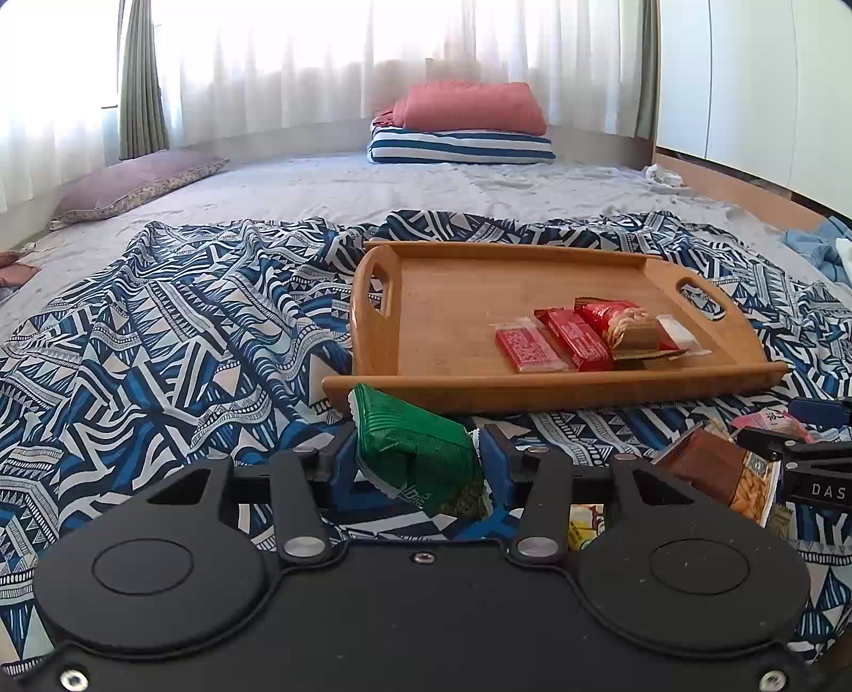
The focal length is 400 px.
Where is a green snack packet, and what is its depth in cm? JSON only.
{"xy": [415, 446], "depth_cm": 12.9}
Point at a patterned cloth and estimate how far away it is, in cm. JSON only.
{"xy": [160, 330], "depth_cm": 31.2}
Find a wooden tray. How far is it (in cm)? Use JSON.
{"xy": [452, 298], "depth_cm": 35.5}
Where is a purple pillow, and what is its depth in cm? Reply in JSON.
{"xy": [138, 180], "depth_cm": 98.4}
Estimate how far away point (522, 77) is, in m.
1.391
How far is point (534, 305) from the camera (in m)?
0.346
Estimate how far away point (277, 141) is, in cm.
143.5
